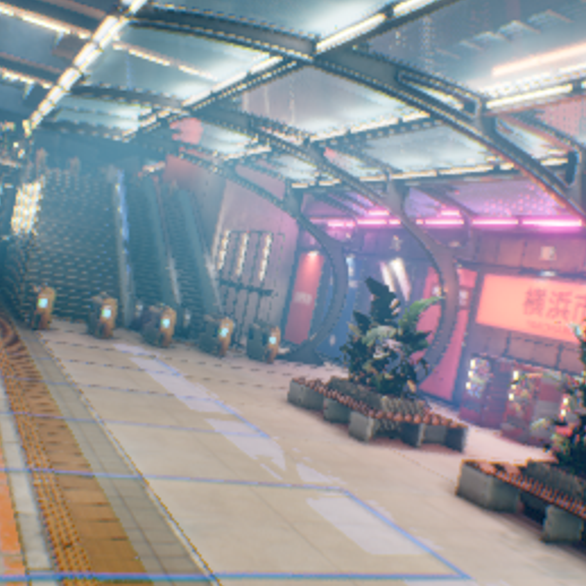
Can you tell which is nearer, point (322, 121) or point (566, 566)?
point (566, 566)

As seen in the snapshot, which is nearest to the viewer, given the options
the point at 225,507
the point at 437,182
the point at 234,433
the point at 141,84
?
the point at 225,507

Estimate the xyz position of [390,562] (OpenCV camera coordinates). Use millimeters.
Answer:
(1130, 3131, 8387)

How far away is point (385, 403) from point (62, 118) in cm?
5749

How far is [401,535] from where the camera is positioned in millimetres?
9473

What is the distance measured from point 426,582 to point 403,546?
3.50ft

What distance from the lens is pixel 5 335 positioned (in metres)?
20.2

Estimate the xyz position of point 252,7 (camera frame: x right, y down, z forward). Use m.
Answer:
(-2.01, -14.09, 35.93)

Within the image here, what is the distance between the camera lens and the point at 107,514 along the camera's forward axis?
8163mm

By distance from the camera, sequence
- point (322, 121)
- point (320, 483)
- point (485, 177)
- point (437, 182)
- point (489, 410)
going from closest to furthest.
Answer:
point (320, 483)
point (485, 177)
point (437, 182)
point (489, 410)
point (322, 121)

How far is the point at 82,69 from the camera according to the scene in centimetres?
1482

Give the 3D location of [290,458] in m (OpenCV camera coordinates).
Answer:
(-0.04, 2.86, 12.49)

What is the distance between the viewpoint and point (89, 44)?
13.2 m

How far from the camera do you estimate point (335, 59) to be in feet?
40.7

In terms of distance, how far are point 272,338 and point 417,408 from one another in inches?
398

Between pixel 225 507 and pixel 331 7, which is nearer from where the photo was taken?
pixel 225 507

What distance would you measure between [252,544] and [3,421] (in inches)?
203

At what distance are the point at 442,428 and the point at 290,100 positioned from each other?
22932 mm

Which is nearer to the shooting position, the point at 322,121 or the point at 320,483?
the point at 320,483

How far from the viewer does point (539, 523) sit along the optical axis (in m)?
11.4

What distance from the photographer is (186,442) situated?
1213cm

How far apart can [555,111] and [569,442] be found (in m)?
44.6

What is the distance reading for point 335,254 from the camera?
28.8 m
